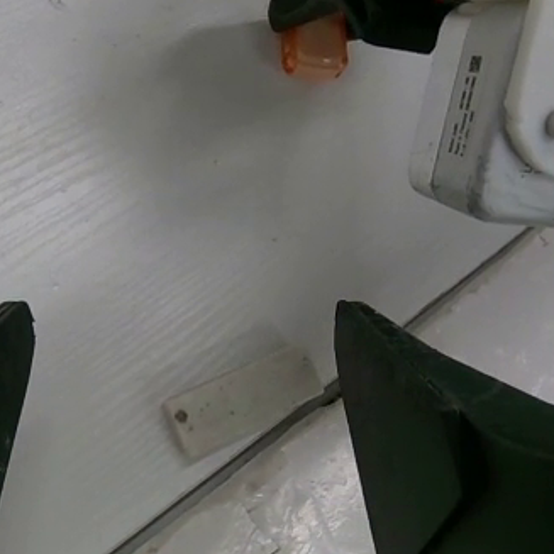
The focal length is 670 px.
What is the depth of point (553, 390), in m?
0.268
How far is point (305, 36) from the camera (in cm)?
26.6
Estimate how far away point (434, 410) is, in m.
0.084
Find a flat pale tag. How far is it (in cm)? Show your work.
Pixel: (243, 400)
Edge pixels: (175, 434), (315, 371)
Size in the image = √((315 − 175)² + (434 − 371)²) = 154 px
Real size ≈ 5.4 cm
Distance = focal length × real size ÷ size in the image = 670 × 5.4 ÷ 154 = 23.5 cm
